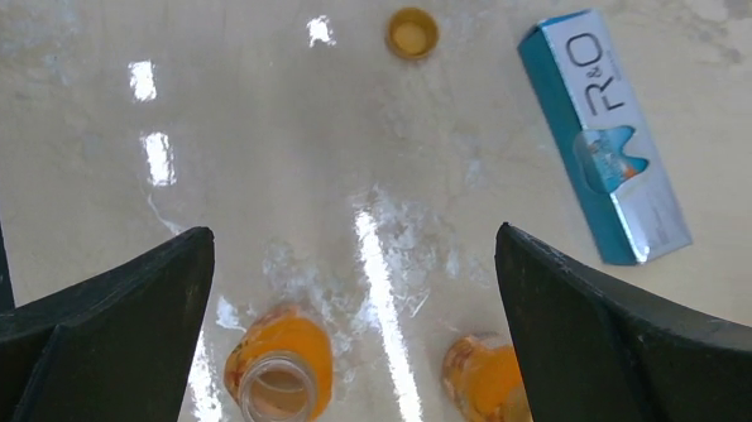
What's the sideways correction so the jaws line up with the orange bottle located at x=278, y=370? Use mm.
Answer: 38 millimeters to the left
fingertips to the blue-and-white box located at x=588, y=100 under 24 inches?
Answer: Yes
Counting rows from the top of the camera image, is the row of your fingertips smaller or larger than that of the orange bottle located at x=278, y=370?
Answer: Smaller
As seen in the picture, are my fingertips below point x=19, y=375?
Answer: No
